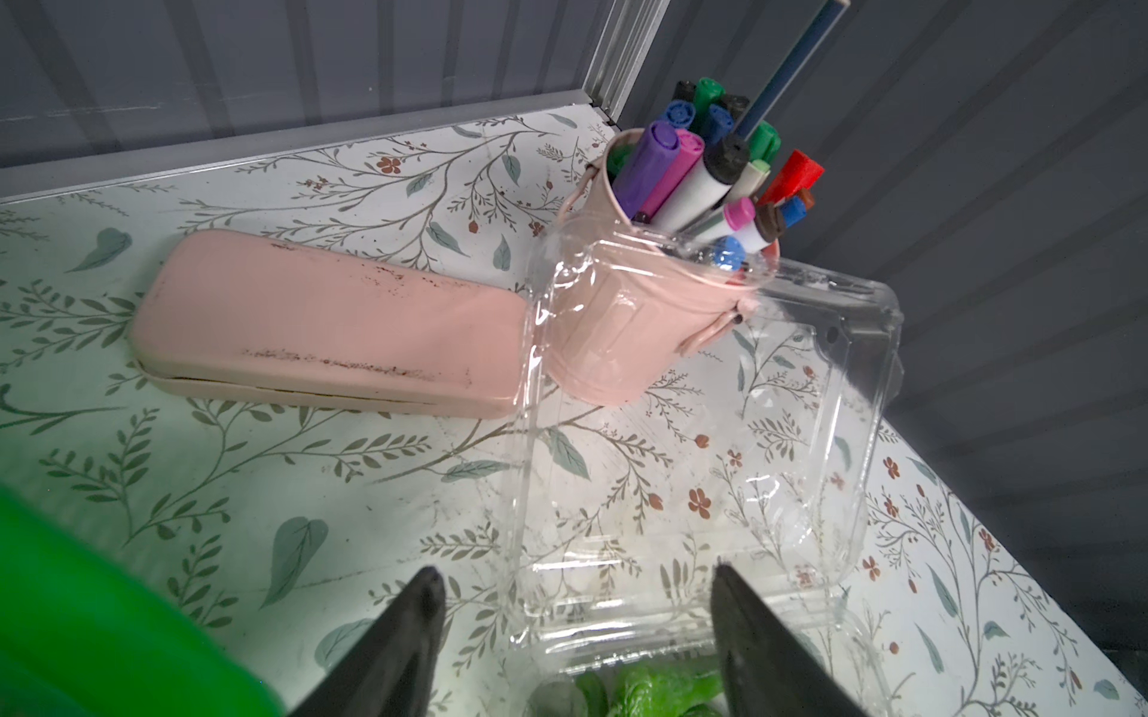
[INFO] the pink pencil case at 265,319 est. width: 0.072 meters
[INFO] camera depth of the pen pot at 640,307: 0.180 meters
[INFO] real distance the pen pot at 640,307 to the pink pencil case at 265,319: 0.164 meters
